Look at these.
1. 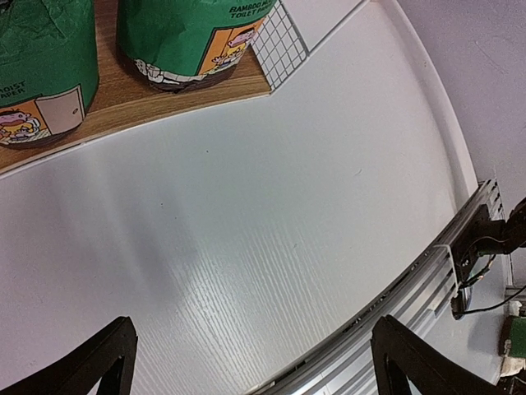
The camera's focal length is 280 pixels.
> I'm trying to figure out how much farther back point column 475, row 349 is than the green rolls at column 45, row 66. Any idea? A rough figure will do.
roughly 0.31 m
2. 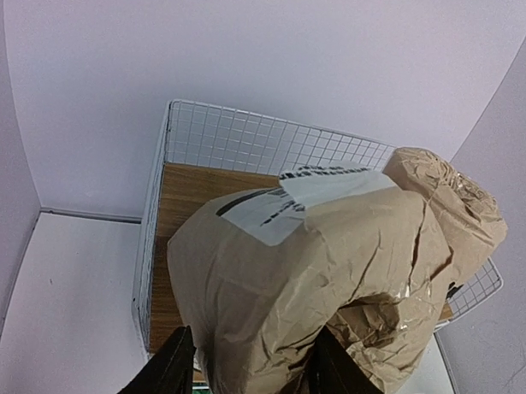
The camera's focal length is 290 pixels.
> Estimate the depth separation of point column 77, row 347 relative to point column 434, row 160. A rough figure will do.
roughly 0.25 m
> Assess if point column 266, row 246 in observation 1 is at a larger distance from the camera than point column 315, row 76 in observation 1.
nope
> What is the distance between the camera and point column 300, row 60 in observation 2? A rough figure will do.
roughly 0.51 m
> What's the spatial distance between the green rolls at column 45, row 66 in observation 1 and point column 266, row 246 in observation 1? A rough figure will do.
roughly 0.22 m
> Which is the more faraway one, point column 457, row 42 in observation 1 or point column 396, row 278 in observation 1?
point column 457, row 42 in observation 1
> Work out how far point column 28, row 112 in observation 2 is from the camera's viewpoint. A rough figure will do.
roughly 0.46 m
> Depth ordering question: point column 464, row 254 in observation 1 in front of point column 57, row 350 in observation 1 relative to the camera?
nope
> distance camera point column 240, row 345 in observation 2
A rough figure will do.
roughly 0.07 m
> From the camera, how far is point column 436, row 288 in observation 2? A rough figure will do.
roughly 0.09 m
